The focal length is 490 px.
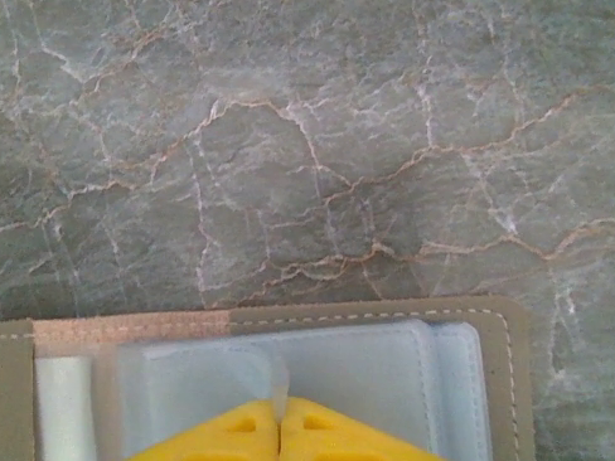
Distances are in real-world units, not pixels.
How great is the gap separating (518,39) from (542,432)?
78 millimetres

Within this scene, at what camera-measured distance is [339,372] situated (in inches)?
3.89

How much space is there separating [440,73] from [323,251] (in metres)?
0.042

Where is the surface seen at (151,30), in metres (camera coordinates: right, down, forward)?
(-0.033, -0.043, 0.104)

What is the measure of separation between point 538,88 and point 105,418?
111 mm

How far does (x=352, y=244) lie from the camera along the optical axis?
0.332ft

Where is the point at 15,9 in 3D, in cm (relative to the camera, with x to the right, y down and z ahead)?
(-6.5, -4.9, 10.6)

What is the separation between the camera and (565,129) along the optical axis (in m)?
0.098

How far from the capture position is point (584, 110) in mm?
97

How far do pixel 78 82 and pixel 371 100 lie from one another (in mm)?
63

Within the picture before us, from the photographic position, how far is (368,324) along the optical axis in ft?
0.332

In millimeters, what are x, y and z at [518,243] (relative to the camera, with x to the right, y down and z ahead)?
(41, 3, 99)

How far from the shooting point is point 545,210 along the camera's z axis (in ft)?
0.322

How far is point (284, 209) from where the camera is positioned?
102 mm

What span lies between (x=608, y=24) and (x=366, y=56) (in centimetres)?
4.6

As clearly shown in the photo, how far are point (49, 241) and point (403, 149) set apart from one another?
3.12 inches

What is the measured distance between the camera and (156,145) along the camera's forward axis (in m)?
0.104

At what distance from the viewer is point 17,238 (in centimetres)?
10.7
